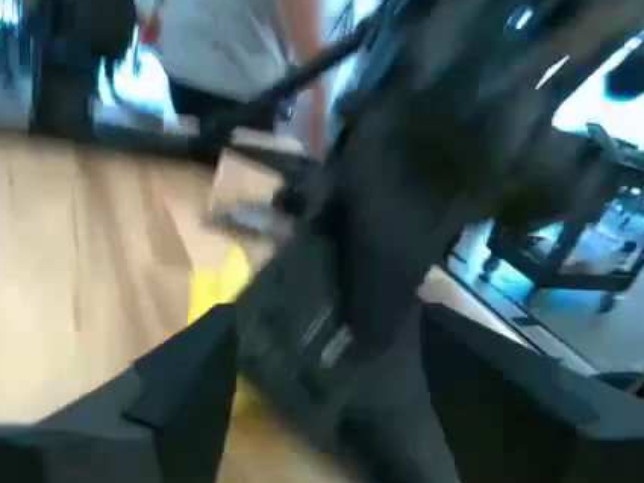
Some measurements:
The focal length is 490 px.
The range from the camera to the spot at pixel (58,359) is 252 mm.
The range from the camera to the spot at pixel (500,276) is 2956 mm.
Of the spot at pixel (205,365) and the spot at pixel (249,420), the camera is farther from the spot at pixel (249,420).
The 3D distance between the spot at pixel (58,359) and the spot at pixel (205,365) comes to 219 mm.
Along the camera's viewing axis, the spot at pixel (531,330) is 2564 mm out.
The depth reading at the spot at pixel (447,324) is 94 mm.
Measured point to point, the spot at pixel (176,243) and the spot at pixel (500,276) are 2809 mm apart.
